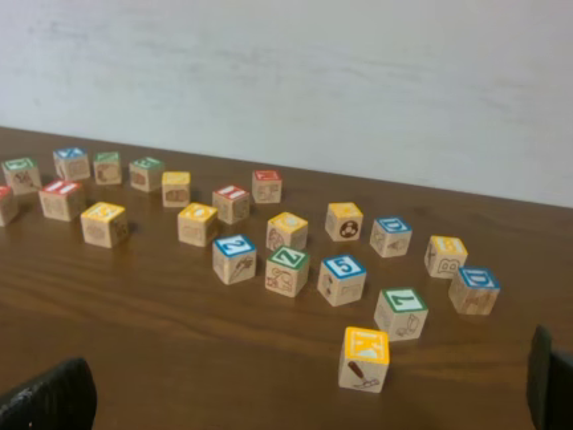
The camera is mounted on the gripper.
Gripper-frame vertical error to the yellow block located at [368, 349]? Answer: Down 118 mm
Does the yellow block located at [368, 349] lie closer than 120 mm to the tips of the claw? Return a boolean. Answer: False
